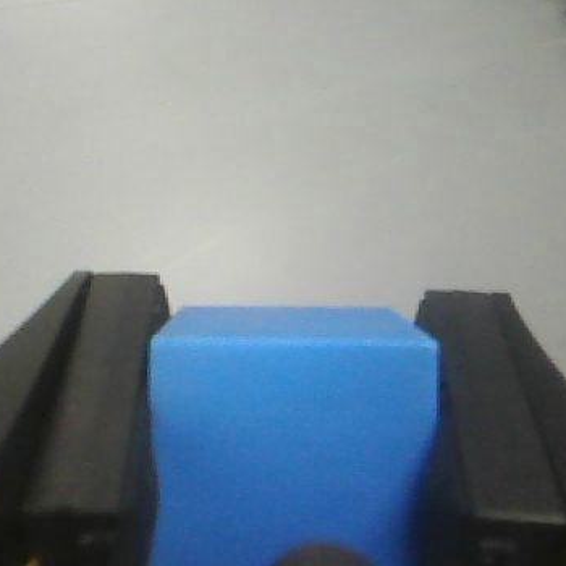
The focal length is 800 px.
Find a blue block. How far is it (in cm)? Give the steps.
Location: (296, 414)
Endpoints: (155, 449), (428, 451)
Size in the image = √((428 − 155)² + (451 − 449)²) = 273 px
True size ≈ 3.3 cm
Distance = focal length × true size ÷ size in the image = 800 × 3.3 ÷ 273 = 9.7 cm
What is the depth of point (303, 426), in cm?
9.8
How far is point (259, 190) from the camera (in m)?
1.36
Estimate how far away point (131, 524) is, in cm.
8.5
